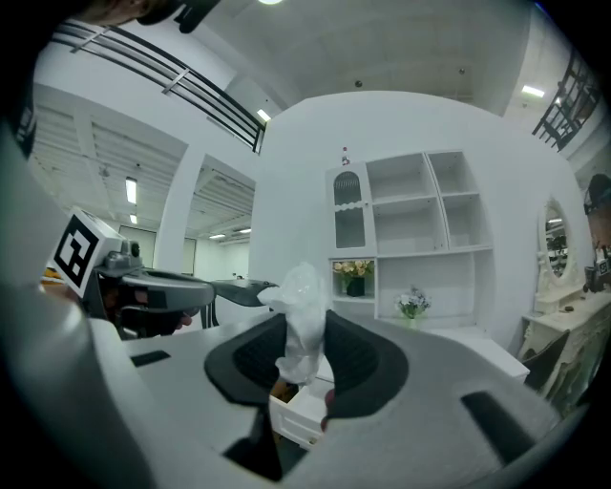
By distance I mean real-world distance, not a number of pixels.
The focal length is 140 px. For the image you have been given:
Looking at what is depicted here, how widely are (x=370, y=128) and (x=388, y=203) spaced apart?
0.933m

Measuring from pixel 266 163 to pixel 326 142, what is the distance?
3.098ft

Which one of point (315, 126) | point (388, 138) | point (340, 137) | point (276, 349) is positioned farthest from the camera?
point (315, 126)

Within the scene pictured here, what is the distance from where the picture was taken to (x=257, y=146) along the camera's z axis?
7.100ft

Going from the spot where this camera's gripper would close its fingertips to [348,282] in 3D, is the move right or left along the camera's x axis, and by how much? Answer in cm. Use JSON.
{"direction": "right", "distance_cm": 26.3}

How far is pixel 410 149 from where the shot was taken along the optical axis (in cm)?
91.5

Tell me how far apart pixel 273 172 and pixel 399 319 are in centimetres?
204.6

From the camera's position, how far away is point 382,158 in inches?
32.57

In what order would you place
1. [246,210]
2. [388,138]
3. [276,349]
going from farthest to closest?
[246,210] → [388,138] → [276,349]

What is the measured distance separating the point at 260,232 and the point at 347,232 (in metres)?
1.163

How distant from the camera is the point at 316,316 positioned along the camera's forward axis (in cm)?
9.1

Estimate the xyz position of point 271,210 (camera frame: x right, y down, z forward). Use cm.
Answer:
(-42.6, -35.4, 164.5)

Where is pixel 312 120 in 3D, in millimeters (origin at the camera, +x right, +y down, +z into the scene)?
(65, -1577, 1568)

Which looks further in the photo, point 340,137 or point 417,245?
point 340,137

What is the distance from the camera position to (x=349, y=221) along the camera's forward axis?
87.5 cm

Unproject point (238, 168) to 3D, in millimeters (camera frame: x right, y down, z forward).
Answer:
(-922, -955, 1680)

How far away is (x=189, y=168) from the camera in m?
1.117

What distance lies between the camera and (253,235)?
1.757m

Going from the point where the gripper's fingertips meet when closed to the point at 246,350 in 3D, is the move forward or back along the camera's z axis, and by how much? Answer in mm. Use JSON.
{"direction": "back", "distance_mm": 52}

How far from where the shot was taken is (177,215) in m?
1.036

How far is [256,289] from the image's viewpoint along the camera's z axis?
896mm

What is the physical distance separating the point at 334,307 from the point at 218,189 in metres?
2.831

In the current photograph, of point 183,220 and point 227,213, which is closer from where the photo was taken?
point 183,220

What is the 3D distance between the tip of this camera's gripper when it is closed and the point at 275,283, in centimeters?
142.6

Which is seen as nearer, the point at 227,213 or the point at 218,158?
the point at 218,158

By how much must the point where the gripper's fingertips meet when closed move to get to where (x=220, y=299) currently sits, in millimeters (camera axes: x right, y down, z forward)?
(-557, 327, 696)

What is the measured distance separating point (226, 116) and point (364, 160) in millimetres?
2429
